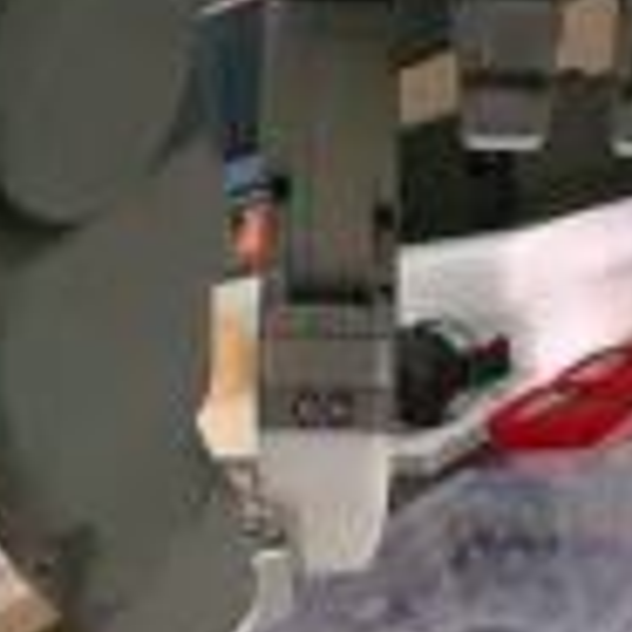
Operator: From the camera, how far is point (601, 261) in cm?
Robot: About 130.8 cm
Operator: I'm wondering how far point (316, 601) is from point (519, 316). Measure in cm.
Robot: About 79.1 cm
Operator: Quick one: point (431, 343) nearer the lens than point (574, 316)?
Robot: Yes
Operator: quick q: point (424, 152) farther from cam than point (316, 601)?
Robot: Yes
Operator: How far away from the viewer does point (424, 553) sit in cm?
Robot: About 45.3 cm
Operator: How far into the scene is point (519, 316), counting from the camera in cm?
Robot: About 118.3 cm
